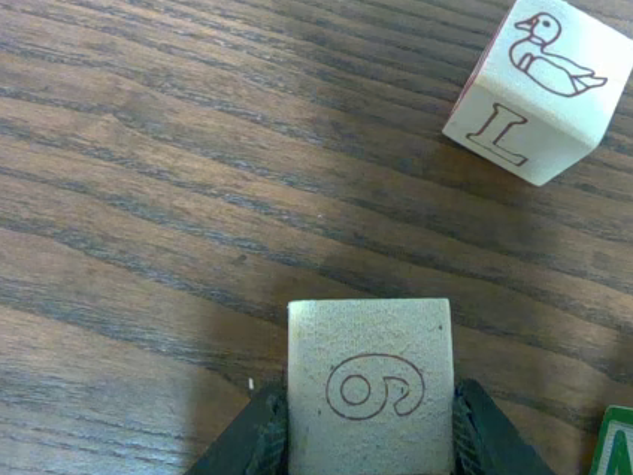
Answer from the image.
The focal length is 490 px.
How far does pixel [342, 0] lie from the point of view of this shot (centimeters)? 13.5 cm or so.
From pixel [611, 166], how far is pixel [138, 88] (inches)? Roughly 5.1 in.
